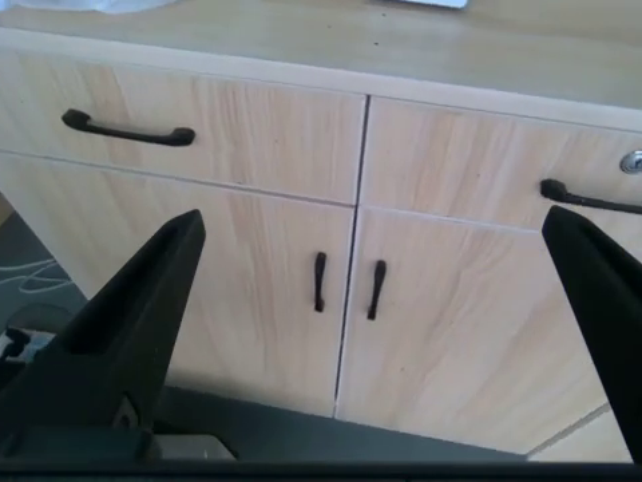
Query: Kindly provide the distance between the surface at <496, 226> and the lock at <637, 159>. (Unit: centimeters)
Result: Looks like 13.3 centimeters.
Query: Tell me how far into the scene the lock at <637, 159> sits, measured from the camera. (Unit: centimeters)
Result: It's about 34.6 centimeters away.
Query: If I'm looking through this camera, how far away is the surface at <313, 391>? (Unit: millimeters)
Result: Close to 951 millimeters.
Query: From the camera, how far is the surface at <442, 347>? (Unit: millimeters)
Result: 676 millimeters, roughly.
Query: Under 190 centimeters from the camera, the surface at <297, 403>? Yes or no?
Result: yes
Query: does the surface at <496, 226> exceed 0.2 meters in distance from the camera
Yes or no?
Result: yes
